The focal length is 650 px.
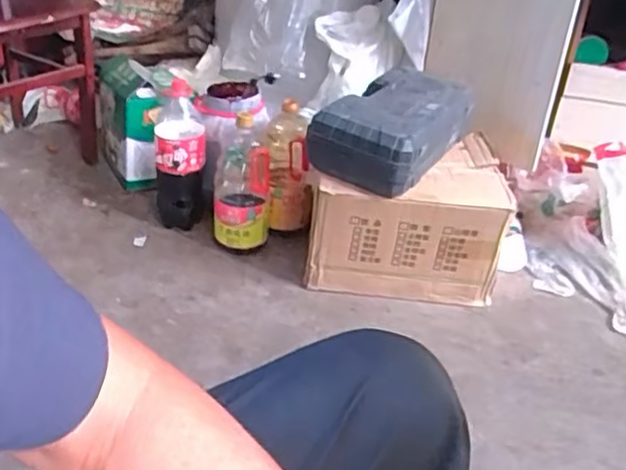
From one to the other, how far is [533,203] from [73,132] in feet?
3.848

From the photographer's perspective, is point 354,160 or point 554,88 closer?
point 354,160

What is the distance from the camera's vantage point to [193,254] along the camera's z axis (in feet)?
4.225

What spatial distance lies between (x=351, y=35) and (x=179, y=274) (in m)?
0.636

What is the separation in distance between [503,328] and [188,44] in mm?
994

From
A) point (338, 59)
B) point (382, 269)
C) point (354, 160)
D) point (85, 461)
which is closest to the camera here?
point (85, 461)

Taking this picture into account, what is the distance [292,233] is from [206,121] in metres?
0.293

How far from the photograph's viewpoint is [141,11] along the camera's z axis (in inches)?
61.97

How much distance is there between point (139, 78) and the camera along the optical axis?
4.563ft

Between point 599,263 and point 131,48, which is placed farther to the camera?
point 131,48

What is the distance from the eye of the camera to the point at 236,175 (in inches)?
51.24

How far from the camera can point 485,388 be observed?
1.059m

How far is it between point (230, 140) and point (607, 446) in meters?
0.775

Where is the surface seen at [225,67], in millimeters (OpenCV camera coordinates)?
(-217, -417, 1581)

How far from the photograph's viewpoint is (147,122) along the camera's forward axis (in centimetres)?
136.4

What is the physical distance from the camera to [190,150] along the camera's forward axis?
123.1 cm

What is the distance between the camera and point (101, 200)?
147.0 cm

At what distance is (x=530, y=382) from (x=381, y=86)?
56.7 cm

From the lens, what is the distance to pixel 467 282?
118.5 centimetres

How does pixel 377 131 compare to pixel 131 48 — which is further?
pixel 131 48

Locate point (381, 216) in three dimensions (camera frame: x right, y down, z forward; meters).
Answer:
(0.113, -0.032, 1.112)

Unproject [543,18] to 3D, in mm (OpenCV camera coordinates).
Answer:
(427, -406, 1238)

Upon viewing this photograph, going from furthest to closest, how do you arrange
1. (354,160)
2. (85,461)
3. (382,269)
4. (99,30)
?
(99,30)
(382,269)
(354,160)
(85,461)
